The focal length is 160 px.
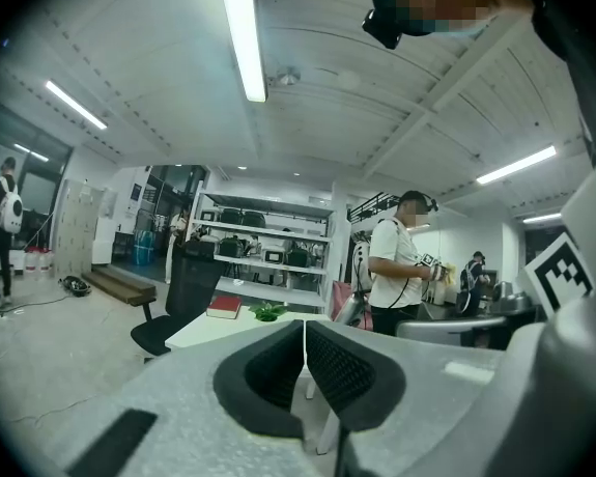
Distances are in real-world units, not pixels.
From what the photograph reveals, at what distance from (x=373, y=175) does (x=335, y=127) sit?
51.48 inches

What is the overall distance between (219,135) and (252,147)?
669 millimetres

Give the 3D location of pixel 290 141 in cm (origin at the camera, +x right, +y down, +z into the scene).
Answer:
(-12.5, -156.4, 230.3)

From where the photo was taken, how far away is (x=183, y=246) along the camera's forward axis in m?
1.271

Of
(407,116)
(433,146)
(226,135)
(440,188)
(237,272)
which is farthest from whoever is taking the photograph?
(237,272)

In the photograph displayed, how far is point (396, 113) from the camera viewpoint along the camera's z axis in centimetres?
136.2

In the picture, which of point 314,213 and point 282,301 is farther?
point 314,213

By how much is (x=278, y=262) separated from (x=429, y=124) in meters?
2.640

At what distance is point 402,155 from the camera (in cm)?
203.9

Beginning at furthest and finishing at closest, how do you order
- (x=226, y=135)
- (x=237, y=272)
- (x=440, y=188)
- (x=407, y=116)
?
(x=237, y=272) > (x=440, y=188) > (x=226, y=135) > (x=407, y=116)

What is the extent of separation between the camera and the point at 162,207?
470.1cm

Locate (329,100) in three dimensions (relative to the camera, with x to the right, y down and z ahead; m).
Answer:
(0.339, -1.589, 1.437)

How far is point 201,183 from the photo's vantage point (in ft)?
6.463

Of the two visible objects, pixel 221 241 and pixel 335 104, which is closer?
pixel 335 104

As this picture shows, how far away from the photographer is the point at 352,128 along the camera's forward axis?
5.913ft

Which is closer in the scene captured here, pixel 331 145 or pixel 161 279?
pixel 331 145

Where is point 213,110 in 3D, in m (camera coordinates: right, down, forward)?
(-1.177, -1.766, 1.667)

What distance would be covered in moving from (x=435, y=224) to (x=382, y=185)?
3.021m

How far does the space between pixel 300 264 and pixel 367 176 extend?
1999 mm

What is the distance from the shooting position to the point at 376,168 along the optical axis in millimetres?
2327

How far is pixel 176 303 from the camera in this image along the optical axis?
1.120m

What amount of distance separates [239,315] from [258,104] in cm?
229.1

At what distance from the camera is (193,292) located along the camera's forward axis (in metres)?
1.168
